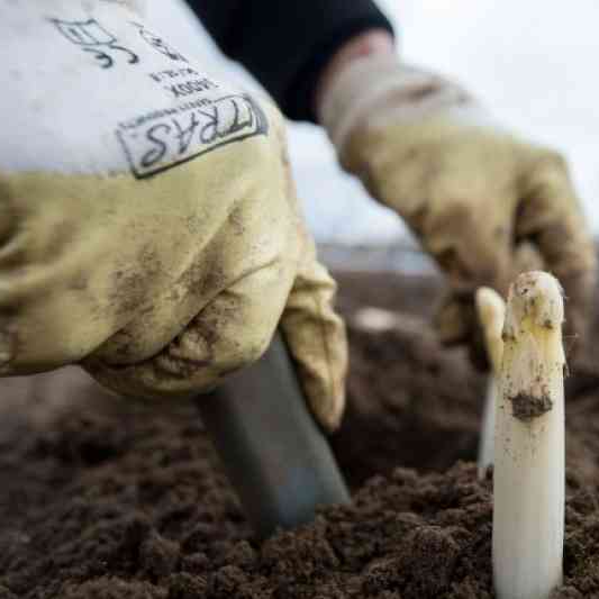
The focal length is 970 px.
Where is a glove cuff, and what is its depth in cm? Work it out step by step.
Position in the image: (388, 99)
Endpoints: (320, 103), (466, 92)
Size in pixels = √((466 − 320)² + (103 − 92)²) = 146 px
Actual size ≈ 8.0 cm
Distance from the camera = focal length × actual size ÷ size in pixels = 970 × 8.0 ÷ 146 = 53.2 cm
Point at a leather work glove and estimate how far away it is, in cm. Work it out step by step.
Position in the image: (461, 188)
Endpoints: (342, 71), (589, 314)
Size in pixels = √((589 − 342)² + (314 − 71)²) = 346 px
Actual size ≈ 18.4 cm
Distance from the camera = focal length × actual size ÷ size in pixels = 970 × 18.4 ÷ 346 = 51.6 cm
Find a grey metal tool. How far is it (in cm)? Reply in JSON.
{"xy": [230, 414], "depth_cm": 34.7}
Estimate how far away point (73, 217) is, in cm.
26.9
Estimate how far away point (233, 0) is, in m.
0.603
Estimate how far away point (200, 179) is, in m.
0.294
